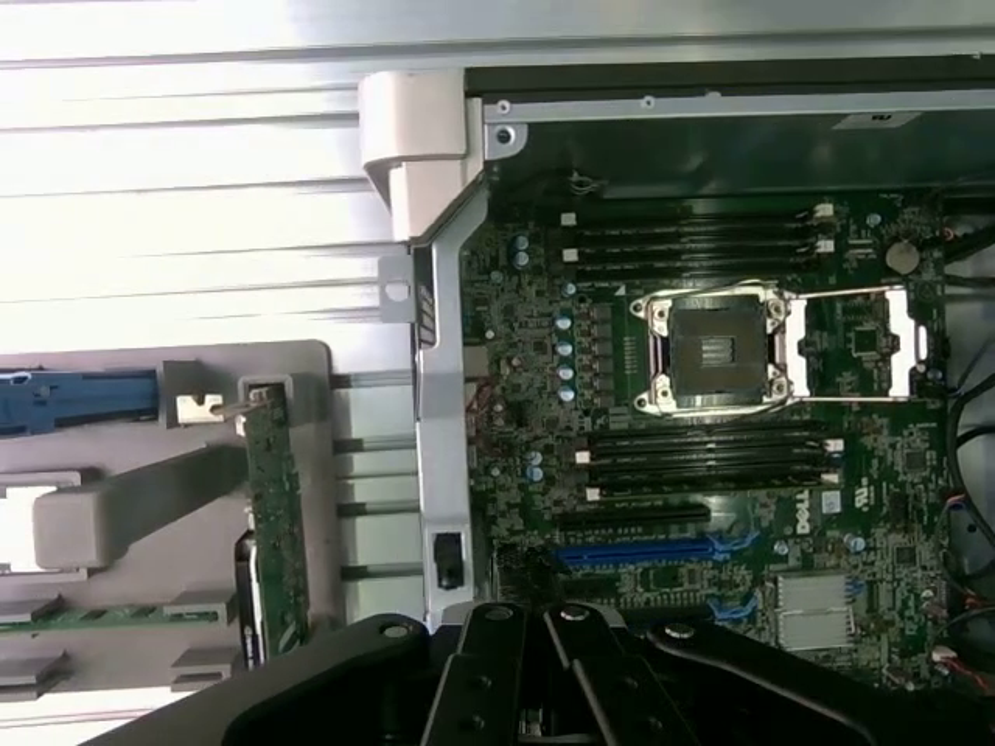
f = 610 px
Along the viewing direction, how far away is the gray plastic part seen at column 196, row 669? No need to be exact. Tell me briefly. About 352 millimetres from the camera.
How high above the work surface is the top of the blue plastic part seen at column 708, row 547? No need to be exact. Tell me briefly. It reaches 28 millimetres.
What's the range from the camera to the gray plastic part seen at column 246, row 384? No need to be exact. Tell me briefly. Maybe 330 millimetres.
